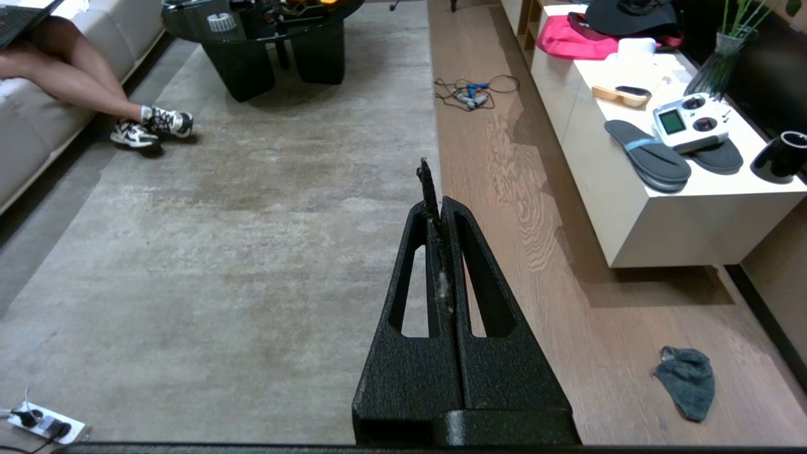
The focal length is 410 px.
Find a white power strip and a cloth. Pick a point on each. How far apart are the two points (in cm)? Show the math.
White power strip: at (79, 429), depth ≈ 102.7 cm
Cloth: at (685, 374), depth ≈ 105.8 cm
Offset across the image ≈ 155.9 cm
Depth offset = 105.8 - 102.7 = 3.1 cm
Total distance = √(offset across the image² + depth offset²) = √(155.9² + 3.1²) = 155.9 cm
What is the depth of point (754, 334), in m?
1.158
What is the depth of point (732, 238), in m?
1.105
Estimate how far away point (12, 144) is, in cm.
147.7
